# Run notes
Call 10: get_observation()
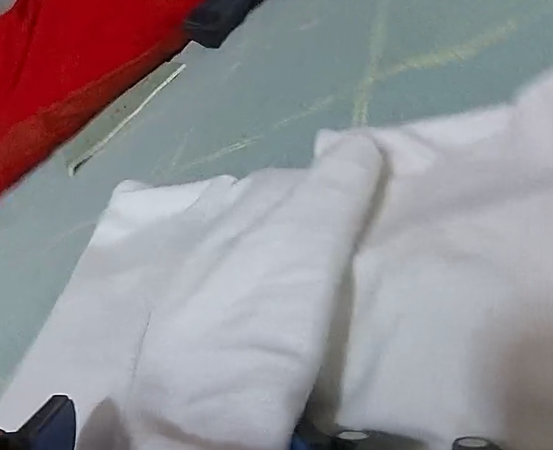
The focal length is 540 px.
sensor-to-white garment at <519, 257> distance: 12.4cm
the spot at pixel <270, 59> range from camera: 40.6cm
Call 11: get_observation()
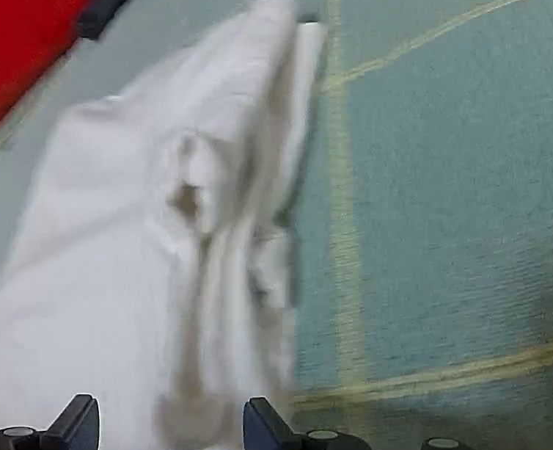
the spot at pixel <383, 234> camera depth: 19.2cm
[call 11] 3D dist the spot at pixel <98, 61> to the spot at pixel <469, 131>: 52.7cm
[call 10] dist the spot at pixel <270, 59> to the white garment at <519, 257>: 31.7cm
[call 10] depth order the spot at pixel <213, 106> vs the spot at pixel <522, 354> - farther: the spot at pixel <213, 106>
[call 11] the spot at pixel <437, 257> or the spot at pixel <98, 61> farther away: the spot at pixel <98, 61>
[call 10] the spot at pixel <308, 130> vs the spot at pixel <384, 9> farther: the spot at pixel <384, 9>
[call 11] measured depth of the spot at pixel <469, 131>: 19.3cm
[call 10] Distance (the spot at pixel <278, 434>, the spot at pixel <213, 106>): 33.6cm
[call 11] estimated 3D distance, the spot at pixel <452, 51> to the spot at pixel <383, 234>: 9.2cm
